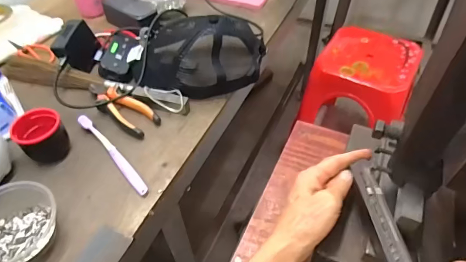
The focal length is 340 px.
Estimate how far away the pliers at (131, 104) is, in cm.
57.0
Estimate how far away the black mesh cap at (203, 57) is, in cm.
58.6
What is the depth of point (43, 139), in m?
0.479
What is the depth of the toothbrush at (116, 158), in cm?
51.3
